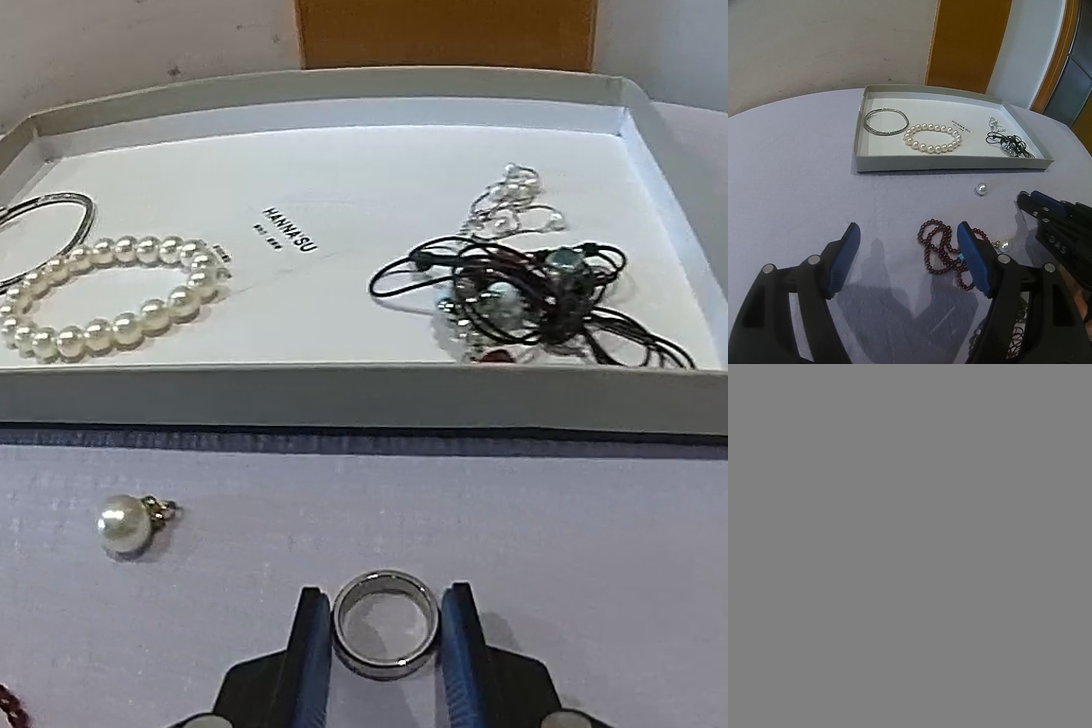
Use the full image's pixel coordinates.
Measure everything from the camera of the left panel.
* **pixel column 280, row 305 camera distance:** 202 mm
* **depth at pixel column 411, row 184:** 251 mm
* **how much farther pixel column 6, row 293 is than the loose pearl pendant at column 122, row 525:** 84 mm
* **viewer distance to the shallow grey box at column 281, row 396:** 152 mm
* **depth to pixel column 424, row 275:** 207 mm
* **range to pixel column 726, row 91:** 334 mm
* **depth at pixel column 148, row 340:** 196 mm
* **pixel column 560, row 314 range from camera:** 174 mm
